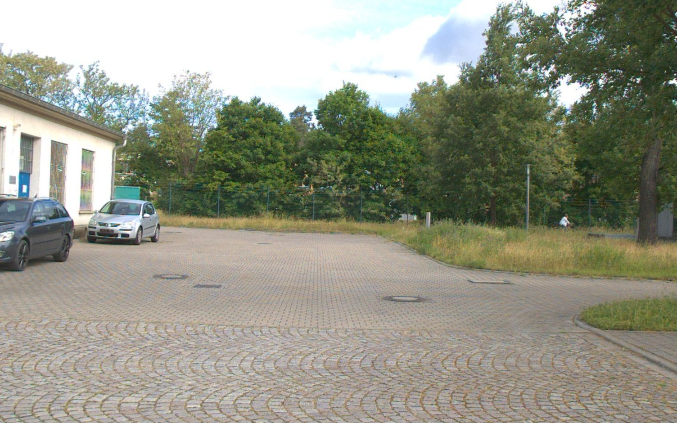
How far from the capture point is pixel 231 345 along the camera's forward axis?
25.6 feet

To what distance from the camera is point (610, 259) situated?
1821cm

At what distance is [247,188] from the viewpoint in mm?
56917

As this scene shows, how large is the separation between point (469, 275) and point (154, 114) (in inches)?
1836

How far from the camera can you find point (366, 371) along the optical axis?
6.86 m

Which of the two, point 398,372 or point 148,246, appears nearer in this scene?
point 398,372

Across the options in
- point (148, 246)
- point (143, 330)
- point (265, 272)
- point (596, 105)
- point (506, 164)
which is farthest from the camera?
point (506, 164)

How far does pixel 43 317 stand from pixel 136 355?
2.73m

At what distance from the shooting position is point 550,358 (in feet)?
24.9

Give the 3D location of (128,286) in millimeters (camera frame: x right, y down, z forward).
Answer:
(-3991, 1361, 13790)

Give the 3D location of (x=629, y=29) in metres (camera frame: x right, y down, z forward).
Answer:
(4.83, -2.88, 12.08)

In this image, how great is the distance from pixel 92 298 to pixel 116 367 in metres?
5.49

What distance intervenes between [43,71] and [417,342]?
180 ft

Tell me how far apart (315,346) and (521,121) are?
37.4 metres

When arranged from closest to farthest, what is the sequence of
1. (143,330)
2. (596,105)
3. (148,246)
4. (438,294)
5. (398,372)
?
(398,372)
(143,330)
(596,105)
(438,294)
(148,246)

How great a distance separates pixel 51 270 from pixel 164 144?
46958 millimetres

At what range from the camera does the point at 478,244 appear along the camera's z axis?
71.1 feet

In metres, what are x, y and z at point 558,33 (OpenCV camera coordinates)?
(3.80, -2.93, 12.60)

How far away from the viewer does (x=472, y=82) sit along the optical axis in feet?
145

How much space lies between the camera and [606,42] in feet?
40.6

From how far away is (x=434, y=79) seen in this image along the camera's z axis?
60067 millimetres

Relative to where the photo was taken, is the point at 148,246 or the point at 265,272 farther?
the point at 148,246

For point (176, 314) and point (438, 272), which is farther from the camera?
point (438, 272)
